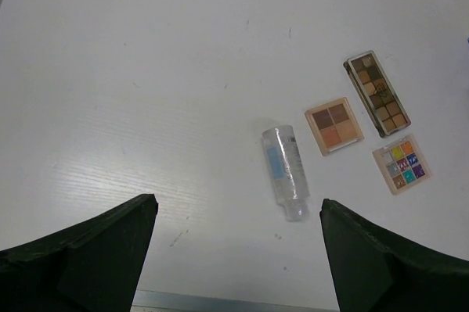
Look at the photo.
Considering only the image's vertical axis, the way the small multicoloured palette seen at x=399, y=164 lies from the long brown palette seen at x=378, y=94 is down.
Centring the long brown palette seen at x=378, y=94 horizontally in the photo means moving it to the left.
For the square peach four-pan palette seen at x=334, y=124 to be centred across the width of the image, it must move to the left.
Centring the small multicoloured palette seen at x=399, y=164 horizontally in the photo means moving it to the left.
